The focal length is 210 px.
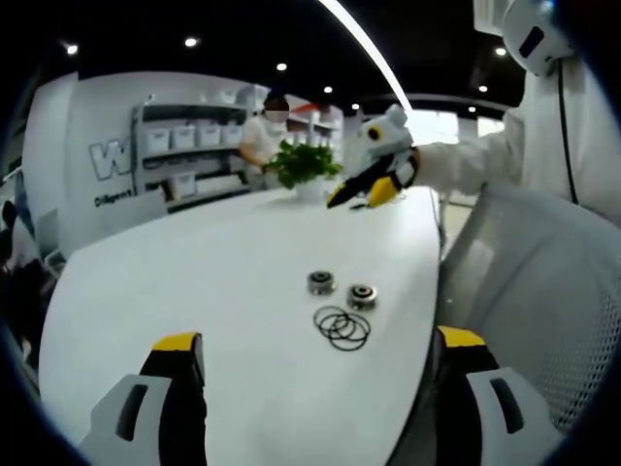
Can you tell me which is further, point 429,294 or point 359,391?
point 429,294

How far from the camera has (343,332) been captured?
221 millimetres

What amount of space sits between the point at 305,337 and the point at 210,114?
9.204ft

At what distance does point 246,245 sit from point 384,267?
318 millimetres

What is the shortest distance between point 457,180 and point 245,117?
2811mm

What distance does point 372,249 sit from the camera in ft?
1.444

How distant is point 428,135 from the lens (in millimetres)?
4004

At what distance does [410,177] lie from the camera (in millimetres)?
296

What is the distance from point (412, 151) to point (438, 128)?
5177 millimetres

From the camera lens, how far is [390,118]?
0.274 meters

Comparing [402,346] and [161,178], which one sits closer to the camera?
[402,346]

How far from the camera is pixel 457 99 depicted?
283.5cm

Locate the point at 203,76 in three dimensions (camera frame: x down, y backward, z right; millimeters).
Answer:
(-2347, -1976, -1623)

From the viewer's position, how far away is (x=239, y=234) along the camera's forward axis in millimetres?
561

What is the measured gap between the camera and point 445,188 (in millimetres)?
309

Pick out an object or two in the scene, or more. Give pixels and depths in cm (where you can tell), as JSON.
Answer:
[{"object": "rings", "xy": [342, 327]}, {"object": "potted plant", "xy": [303, 163], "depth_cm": 88.5}, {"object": "wheels", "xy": [320, 282], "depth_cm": 29.4}]

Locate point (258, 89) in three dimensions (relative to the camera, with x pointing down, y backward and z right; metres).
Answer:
(-2.105, -2.314, -0.801)

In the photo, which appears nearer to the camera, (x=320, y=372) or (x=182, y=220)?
(x=320, y=372)
